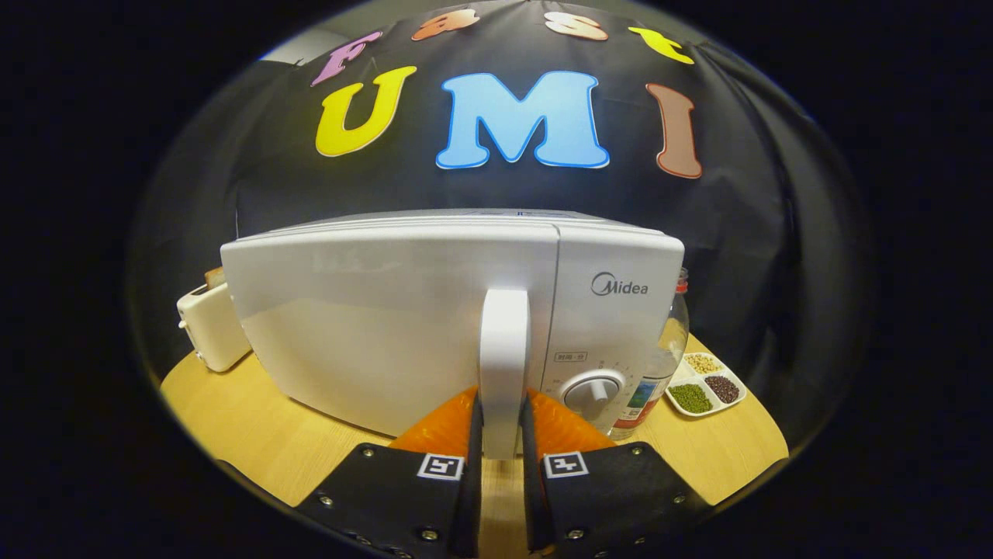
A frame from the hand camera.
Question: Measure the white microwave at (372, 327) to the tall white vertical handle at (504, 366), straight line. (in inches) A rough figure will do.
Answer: 3in

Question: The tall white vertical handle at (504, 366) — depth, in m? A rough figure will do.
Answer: 0.10m

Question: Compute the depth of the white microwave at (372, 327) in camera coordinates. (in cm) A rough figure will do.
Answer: 13cm

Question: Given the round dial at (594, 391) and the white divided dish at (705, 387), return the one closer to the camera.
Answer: The round dial

